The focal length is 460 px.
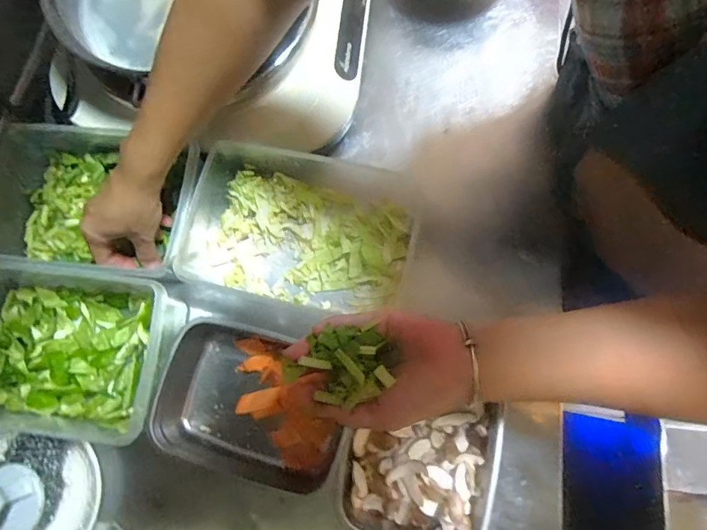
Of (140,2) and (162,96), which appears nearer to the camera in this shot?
(162,96)

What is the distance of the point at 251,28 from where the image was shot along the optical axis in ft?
1.043

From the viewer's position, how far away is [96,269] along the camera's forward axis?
0.446m

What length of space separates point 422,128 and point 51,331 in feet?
1.516

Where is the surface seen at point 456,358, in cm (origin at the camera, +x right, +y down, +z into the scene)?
(7.1, 6.4, 31.5)

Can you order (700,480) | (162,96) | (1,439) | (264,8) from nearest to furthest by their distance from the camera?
1. (264,8)
2. (162,96)
3. (700,480)
4. (1,439)

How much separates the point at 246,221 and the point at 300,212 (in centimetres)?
6.0

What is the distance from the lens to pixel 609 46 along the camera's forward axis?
0.781 ft

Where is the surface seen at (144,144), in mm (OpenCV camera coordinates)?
(-167, -97, 368)

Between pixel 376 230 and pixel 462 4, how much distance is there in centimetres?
30.9

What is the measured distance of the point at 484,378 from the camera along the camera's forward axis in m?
0.302

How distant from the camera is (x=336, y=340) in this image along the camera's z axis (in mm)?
324

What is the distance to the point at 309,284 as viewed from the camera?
0.491 m

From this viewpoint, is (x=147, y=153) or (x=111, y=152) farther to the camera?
(x=111, y=152)

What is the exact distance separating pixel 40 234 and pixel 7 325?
0.104 meters

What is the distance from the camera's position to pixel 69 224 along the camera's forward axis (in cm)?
51.2

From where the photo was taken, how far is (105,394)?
0.467 metres

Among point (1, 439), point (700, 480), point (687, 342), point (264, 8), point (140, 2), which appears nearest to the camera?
point (687, 342)

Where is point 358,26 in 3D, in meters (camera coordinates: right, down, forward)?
(0.005, -0.266, 0.513)

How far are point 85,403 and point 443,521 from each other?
36.2 centimetres

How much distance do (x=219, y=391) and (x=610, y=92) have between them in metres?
0.424

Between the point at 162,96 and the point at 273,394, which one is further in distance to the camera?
the point at 273,394

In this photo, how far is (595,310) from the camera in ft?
0.989
